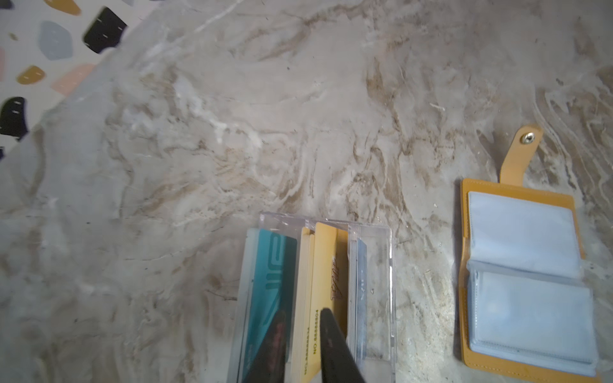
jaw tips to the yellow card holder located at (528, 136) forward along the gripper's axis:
5.7 inches
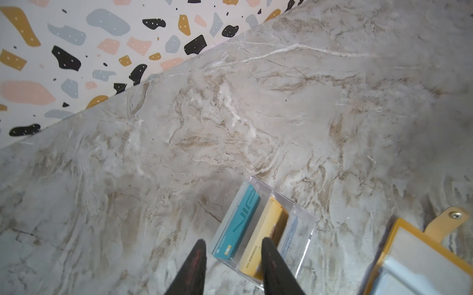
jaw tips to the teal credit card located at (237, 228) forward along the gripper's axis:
3.2 inches
